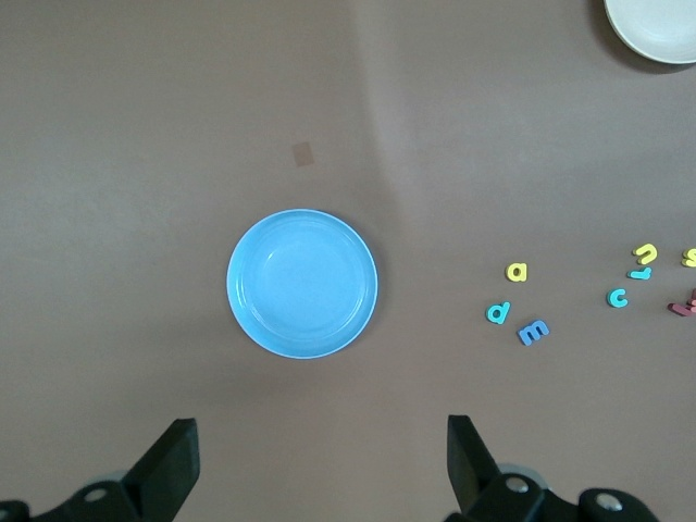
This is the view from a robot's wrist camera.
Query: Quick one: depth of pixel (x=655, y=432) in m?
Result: Looks like 0.584 metres.
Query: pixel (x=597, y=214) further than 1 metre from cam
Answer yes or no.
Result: No.
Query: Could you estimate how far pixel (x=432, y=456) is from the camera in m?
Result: The camera is 0.597 metres from pixel (x=432, y=456).
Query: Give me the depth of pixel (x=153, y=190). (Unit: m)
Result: It's roughly 0.570 metres from the lens.
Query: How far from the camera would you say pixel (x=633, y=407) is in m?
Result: About 0.582 metres.
